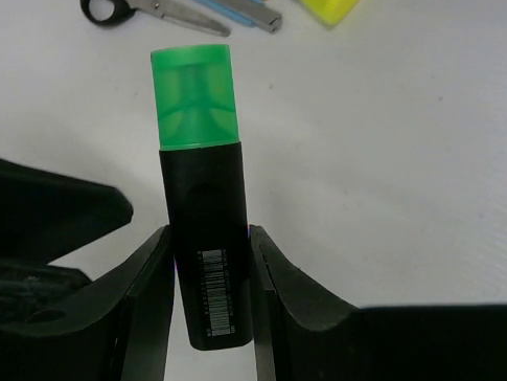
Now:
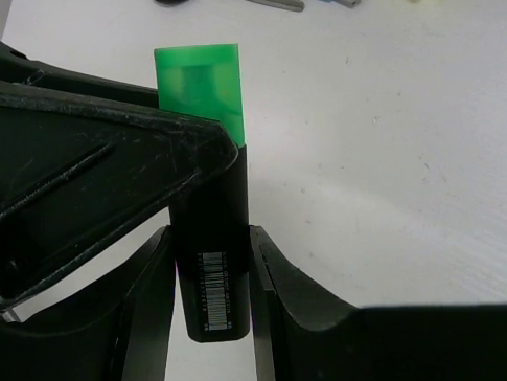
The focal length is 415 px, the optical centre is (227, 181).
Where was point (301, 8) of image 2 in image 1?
[227, 33]
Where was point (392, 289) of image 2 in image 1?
hidden
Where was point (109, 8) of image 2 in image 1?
[50, 30]
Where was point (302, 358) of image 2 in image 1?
on the gripper
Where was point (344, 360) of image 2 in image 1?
on the gripper
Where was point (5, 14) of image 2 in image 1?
out of view
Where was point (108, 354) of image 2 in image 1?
on the gripper
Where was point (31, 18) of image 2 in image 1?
out of view
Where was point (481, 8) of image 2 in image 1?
[389, 37]
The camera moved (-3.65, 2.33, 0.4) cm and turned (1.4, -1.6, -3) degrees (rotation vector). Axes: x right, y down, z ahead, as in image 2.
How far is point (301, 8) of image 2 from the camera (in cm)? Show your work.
Same point in image 1: (227, 33)
Lens distortion: small
Corrected for the turn = (227, 33) rotated by (-1.4, 1.6, 3) degrees = (246, 45)
Shift in x = 246 - 301 = -55 px
Pixels from centre = 246 - 227 = 19 px
Depth = (focal length * move right - pixels from centre * move ahead) / shift = (415 * (-3.65) - 19 * 0.4) / (-55) = (-1514.75 - 7.6) / (-55) = -1522.35 / (-55) = 27.7 cm
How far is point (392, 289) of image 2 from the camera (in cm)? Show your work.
Same point in image 1: hidden, so can't triangulate
Depth by eye: about 22.9 cm
